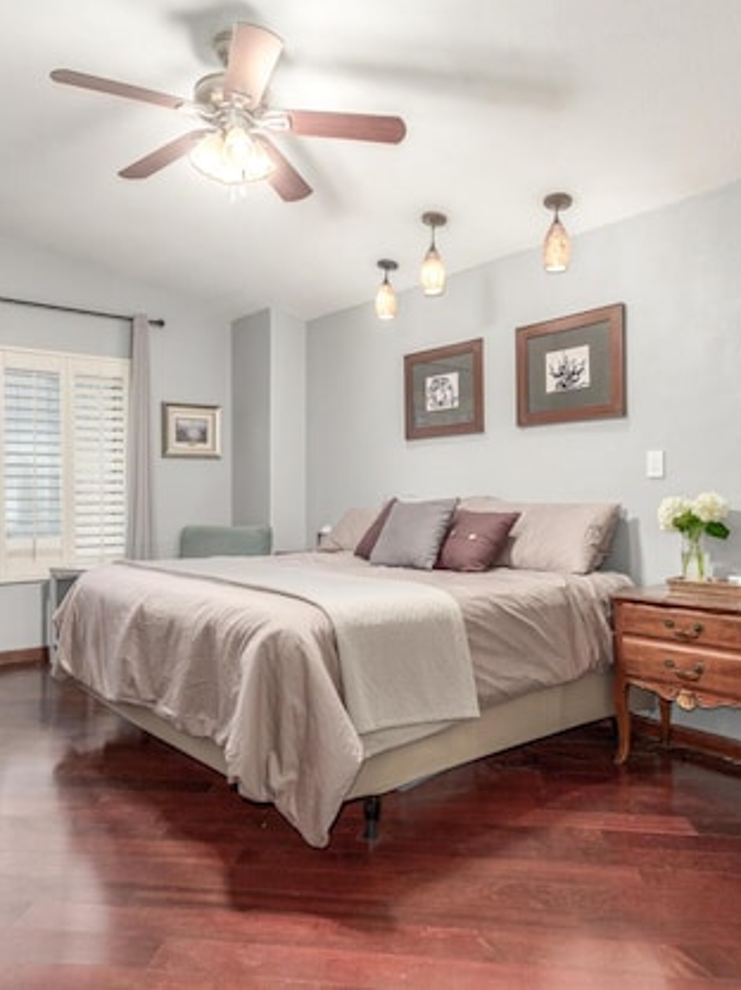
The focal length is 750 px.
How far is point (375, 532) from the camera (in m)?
4.15
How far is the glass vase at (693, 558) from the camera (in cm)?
313.9
